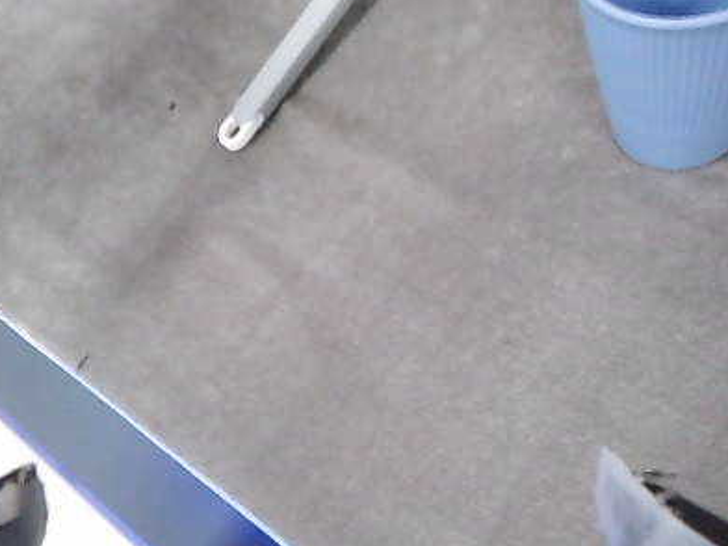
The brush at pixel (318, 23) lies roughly 36 cm from the fingertips.
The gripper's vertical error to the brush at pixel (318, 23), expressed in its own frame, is 6 cm up.
